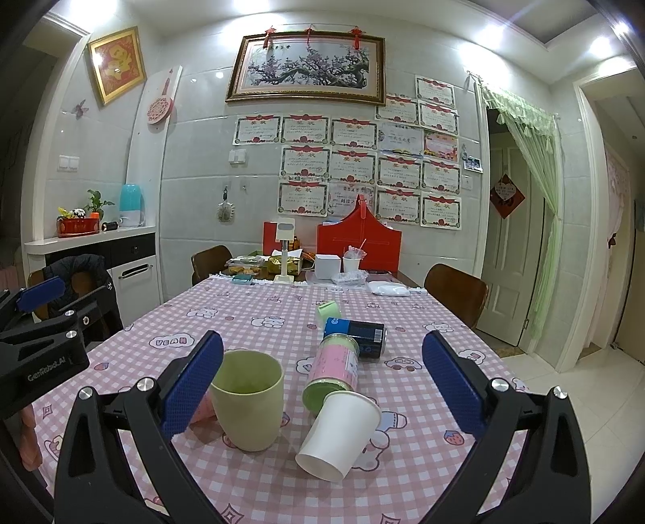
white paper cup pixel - (341, 433)
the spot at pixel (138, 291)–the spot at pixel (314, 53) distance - 1847 mm
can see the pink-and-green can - Yes
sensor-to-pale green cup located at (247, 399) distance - 186 mm
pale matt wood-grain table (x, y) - Not in view
